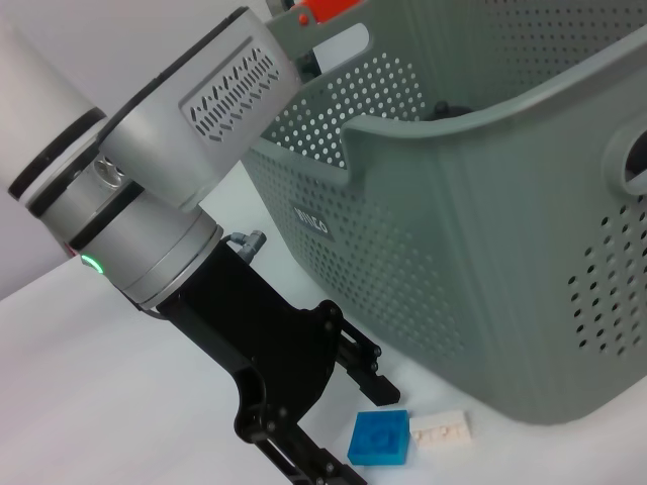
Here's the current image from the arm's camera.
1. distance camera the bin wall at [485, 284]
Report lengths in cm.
27 centimeters.
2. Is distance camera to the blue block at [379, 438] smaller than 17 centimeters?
No.
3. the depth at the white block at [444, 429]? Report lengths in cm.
34 centimeters.
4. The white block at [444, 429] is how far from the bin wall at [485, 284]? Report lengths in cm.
11 centimeters.
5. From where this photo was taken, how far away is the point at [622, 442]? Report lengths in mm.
310 millimeters.
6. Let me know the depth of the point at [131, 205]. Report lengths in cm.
26 centimeters.
